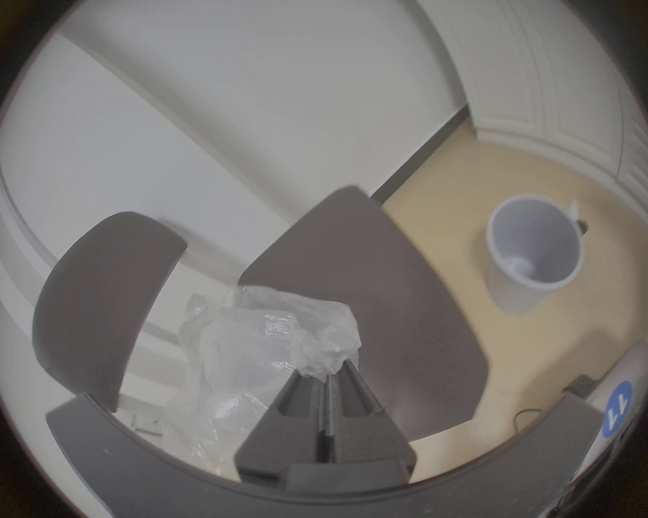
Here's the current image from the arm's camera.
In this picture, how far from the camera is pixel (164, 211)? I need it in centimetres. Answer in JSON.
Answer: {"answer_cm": 33.4}
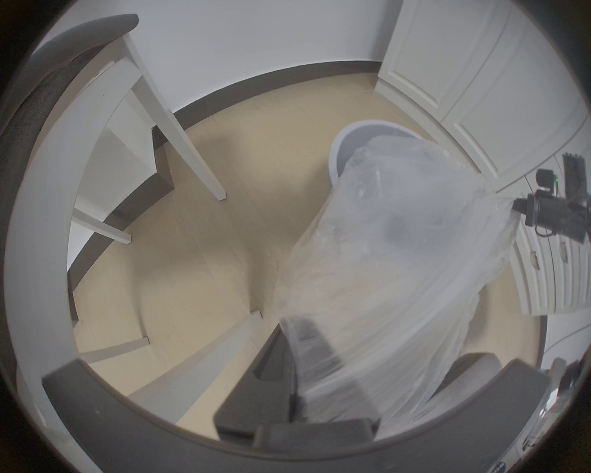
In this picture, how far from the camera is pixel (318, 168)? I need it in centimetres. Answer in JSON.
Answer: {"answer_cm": 46.0}
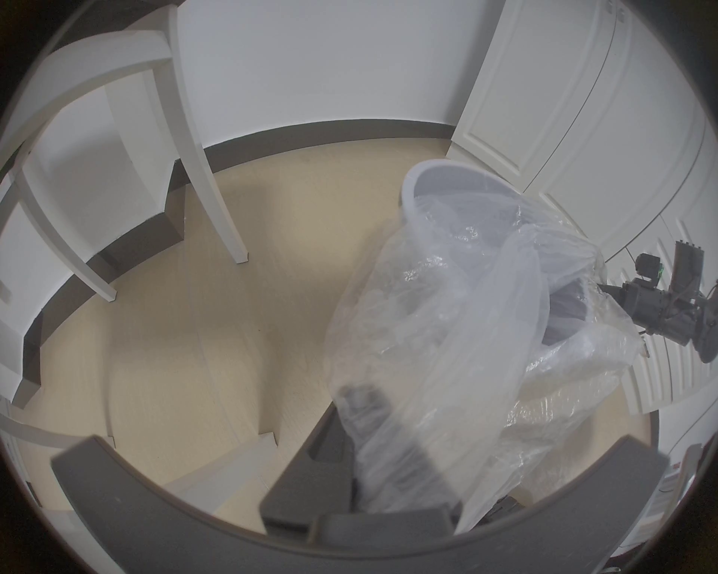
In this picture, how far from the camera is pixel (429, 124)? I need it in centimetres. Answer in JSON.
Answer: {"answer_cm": 79.0}
